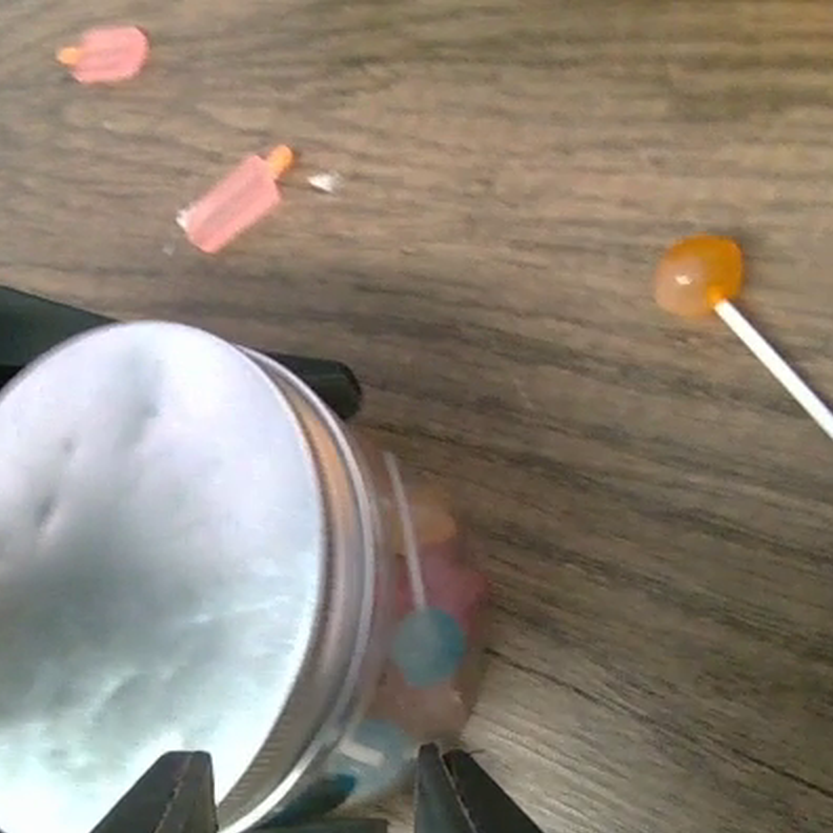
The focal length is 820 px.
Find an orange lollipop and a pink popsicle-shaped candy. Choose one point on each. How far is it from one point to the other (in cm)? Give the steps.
Orange lollipop: pixel (697, 282), depth ≈ 14.4 cm
Pink popsicle-shaped candy: pixel (245, 198), depth ≈ 22.0 cm
Offset in the image plane ≈ 9.5 cm
Depth offset = 22.0 − 14.4 = 7.6 cm
Distance = √(offset in the image plane² + depth offset²) = √(9.5² + 7.6²) = 12.2 cm
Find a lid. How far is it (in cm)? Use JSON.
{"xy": [127, 569], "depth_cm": 12.0}
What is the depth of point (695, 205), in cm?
15.8
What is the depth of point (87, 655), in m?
0.120
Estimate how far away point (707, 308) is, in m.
0.146
